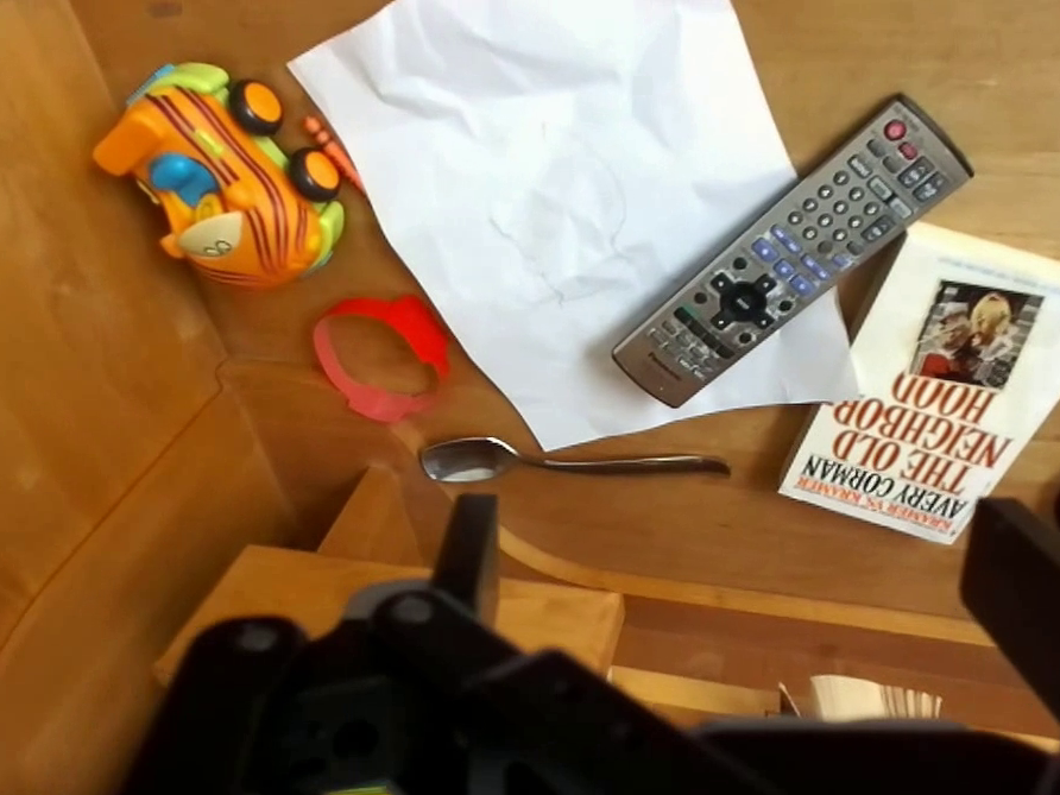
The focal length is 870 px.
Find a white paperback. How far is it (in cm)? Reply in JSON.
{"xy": [988, 319], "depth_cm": 41.6}
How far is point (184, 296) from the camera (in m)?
0.56
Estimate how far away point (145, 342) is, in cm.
53.3
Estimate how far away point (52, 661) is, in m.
0.47
